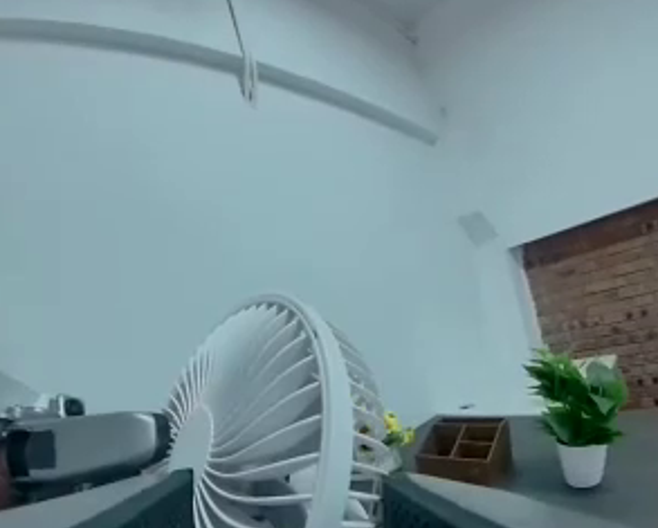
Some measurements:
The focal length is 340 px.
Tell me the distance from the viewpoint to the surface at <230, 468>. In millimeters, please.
114mm or so.
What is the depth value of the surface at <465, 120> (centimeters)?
Looks like 205cm.
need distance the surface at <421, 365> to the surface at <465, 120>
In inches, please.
About 62in.
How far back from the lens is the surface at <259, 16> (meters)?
Estimated at 1.25m.
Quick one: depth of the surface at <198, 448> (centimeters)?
That's 13cm.
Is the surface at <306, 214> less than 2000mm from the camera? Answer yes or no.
yes
